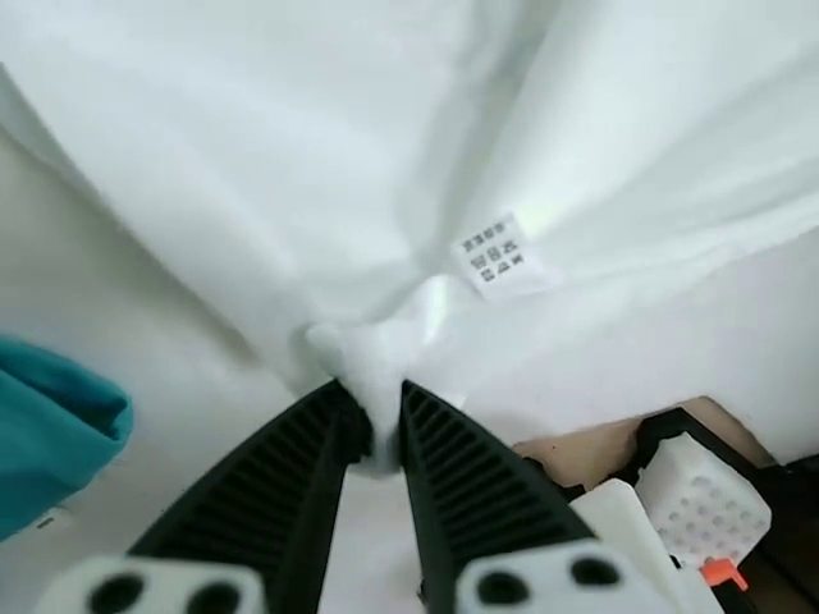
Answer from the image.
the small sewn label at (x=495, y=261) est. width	0.017 m
